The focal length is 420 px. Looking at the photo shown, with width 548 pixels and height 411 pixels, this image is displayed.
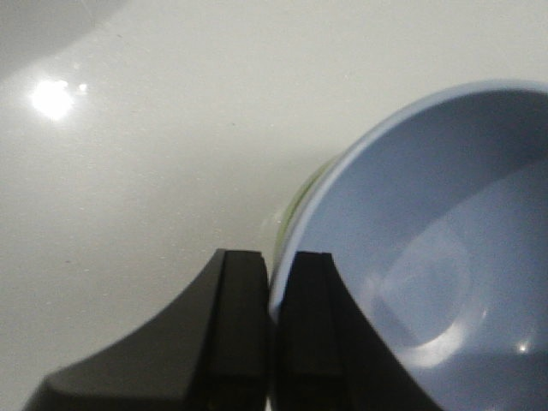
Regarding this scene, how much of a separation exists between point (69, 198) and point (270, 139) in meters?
0.135

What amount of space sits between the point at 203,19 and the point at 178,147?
93 millimetres

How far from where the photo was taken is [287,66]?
29.2 centimetres

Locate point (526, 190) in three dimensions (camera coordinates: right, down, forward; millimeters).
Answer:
(93, 1, 157)

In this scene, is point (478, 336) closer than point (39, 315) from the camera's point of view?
Yes

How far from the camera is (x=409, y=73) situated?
29.5 centimetres

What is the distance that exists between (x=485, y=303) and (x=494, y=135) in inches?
2.65

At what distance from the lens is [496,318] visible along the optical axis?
16.5 cm

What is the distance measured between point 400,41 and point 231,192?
15.9 cm

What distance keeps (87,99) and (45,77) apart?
32 mm

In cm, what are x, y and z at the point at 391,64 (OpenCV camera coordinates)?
(8.2, -8.5, 29.5)

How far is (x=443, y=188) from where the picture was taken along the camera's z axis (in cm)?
15.8

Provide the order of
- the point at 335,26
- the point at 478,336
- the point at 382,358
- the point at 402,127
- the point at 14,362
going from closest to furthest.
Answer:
the point at 382,358 → the point at 402,127 → the point at 478,336 → the point at 14,362 → the point at 335,26

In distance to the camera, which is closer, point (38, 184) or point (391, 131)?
point (391, 131)

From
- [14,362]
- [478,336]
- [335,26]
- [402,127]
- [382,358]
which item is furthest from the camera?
[335,26]

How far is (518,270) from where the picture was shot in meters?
0.164

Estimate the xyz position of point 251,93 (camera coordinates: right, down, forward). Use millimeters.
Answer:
(-16, -64, 288)

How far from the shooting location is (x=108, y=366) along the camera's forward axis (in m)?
0.066

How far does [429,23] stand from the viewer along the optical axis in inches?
11.85

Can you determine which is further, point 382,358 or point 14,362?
point 14,362

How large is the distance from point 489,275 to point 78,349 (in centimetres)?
23.5

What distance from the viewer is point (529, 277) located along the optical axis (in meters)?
0.163

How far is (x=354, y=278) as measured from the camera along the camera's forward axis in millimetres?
158
